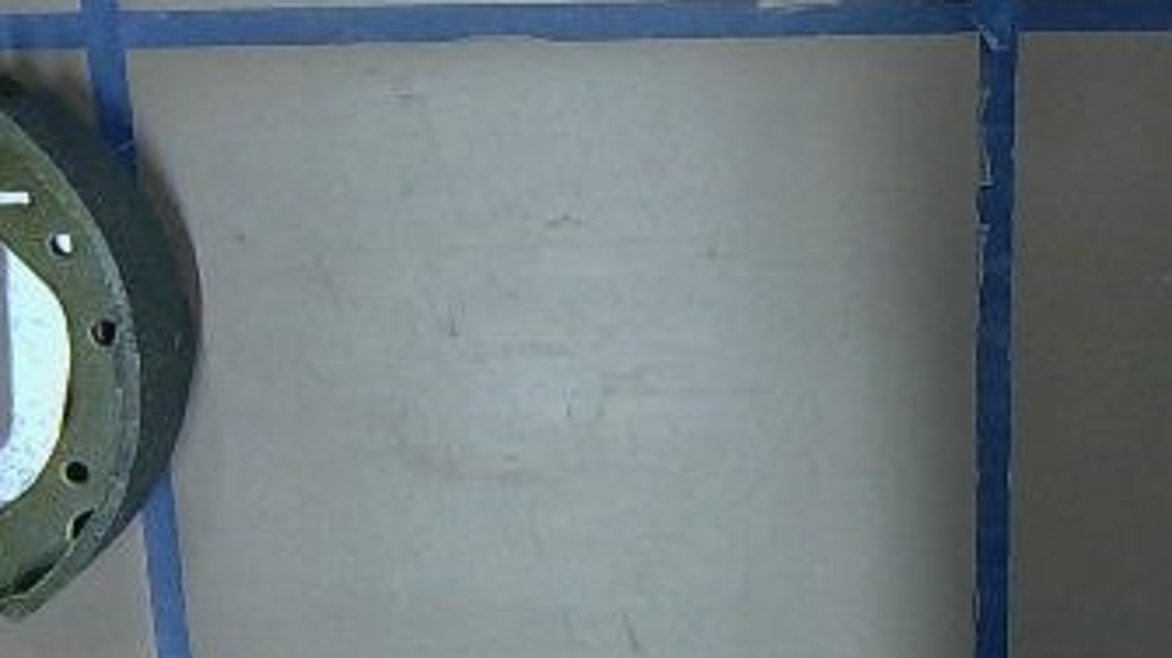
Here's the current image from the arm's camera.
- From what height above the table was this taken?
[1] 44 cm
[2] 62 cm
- 1
